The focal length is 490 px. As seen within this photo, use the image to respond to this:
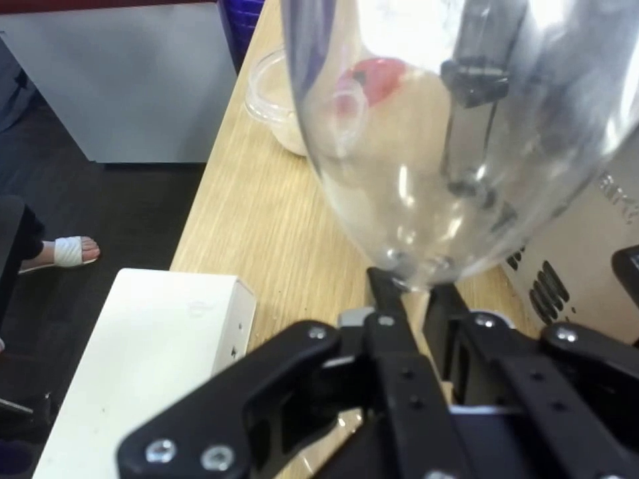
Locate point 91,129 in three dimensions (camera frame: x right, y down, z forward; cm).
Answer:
(-65.3, -31.6, 140.7)

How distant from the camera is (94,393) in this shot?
24.8cm

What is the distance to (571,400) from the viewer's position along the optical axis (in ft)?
0.295

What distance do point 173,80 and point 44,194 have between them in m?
0.606

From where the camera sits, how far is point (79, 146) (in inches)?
58.05

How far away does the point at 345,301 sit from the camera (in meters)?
0.337

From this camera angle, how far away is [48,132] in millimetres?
1653

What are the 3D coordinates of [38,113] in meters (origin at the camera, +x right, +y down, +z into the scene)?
(-0.976, -0.439, 1.711)

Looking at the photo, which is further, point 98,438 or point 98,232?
point 98,232

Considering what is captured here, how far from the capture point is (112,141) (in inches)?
56.67

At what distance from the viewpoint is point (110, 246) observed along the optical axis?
4.462 ft

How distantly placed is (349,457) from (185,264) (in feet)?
0.939

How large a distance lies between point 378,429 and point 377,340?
30 millimetres

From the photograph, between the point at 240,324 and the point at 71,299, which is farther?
the point at 71,299

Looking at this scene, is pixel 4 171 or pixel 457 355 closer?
pixel 457 355

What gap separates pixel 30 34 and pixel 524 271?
49.97 inches

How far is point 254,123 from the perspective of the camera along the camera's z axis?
43.9 centimetres
